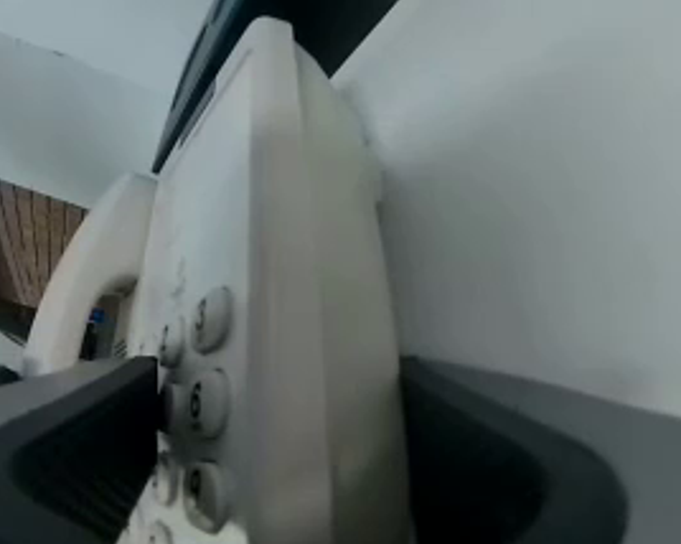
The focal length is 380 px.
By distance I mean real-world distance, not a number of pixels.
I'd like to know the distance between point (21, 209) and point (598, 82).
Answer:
145.5 cm.
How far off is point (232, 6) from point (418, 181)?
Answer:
12.3 cm.
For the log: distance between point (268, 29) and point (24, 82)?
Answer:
47.8 cm.
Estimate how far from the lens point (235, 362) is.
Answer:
7.6 cm.
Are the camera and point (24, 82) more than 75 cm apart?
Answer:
Nope.
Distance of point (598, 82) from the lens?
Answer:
8.7 cm.
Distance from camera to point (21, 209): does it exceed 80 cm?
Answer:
Yep.
